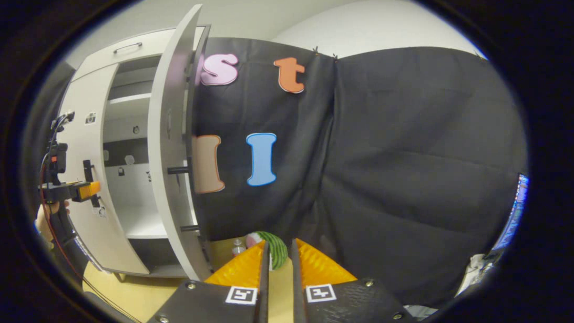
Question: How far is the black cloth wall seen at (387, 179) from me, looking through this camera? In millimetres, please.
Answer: 482mm

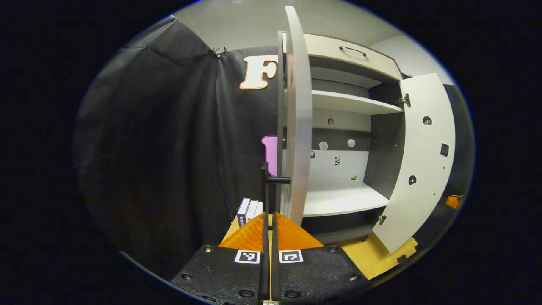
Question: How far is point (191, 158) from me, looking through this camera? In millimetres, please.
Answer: 586mm

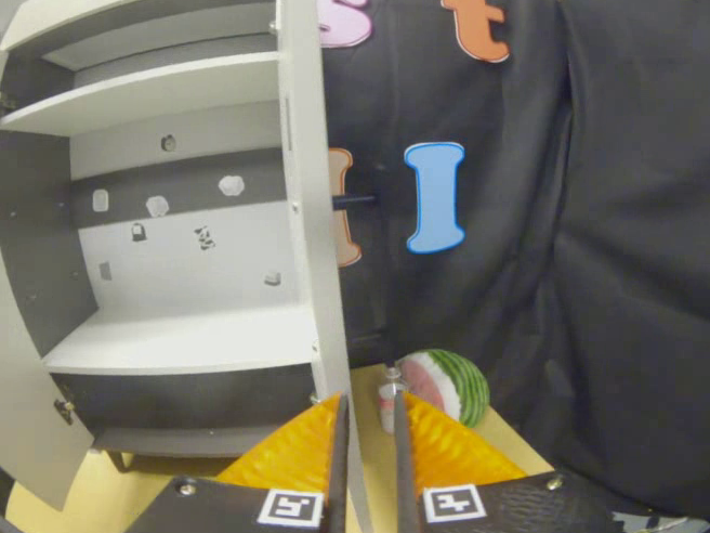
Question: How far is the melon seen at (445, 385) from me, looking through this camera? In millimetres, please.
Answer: 489mm

